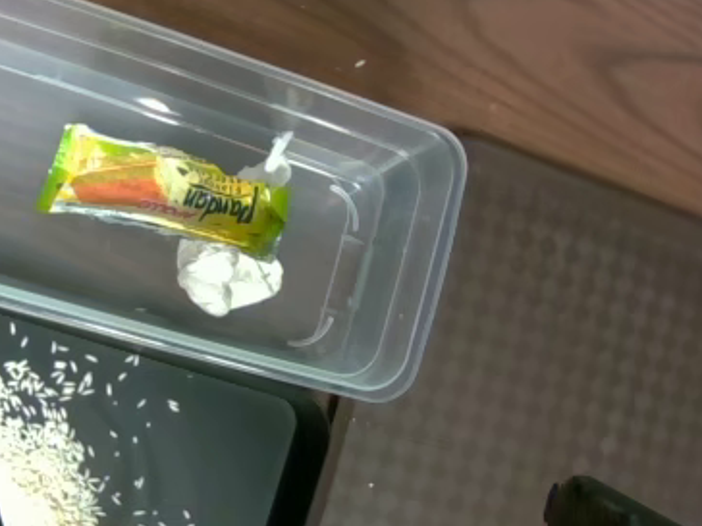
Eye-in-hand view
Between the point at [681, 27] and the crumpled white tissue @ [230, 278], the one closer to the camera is the crumpled white tissue @ [230, 278].
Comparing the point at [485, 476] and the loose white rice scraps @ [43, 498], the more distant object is the point at [485, 476].
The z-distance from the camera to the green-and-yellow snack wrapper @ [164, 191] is 32.6 centimetres.
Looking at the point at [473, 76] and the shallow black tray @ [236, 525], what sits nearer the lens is the shallow black tray @ [236, 525].
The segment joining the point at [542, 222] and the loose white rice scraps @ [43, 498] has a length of 35.5 centimetres.
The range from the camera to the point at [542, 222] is 43.7 centimetres.
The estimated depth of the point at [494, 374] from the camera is 41.6 centimetres.
